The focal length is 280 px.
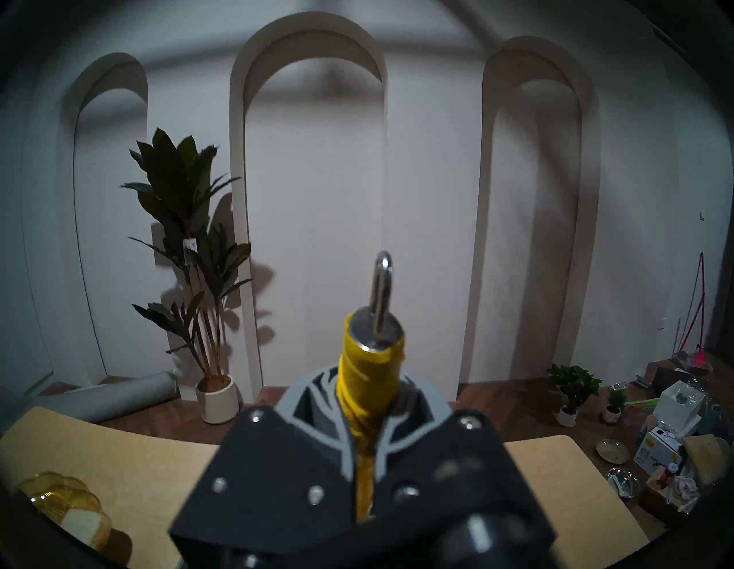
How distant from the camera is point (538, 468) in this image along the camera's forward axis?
0.41 meters

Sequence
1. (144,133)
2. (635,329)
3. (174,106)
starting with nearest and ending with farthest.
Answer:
(174,106) → (144,133) → (635,329)

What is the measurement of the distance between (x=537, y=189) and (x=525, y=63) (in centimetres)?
77.8

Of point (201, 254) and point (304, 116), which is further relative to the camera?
point (304, 116)

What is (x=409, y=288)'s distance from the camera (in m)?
1.52

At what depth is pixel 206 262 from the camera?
1.35 metres

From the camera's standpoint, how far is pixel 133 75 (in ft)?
4.35

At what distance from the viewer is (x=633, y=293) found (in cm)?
156.0

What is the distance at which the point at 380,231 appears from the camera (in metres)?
1.63

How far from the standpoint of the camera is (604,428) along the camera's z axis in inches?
53.05

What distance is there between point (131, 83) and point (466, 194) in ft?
7.00

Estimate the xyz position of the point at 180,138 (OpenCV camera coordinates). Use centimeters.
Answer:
(-94.4, -75.5, 129.0)

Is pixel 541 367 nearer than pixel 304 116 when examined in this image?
No

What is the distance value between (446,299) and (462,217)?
1.490ft

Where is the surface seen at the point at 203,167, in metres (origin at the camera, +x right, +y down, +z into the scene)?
(-0.709, -0.520, 1.159)

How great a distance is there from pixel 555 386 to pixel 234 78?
274.9 cm

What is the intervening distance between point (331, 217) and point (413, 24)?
1.10m

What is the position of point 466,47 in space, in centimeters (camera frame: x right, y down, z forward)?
(52.8, -121.4, 123.1)

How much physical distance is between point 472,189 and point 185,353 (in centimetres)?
187.4

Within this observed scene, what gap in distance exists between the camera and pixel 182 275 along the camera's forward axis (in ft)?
4.80

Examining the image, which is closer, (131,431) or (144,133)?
(131,431)

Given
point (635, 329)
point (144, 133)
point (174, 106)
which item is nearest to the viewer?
point (174, 106)

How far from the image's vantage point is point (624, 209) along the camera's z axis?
1.43 metres
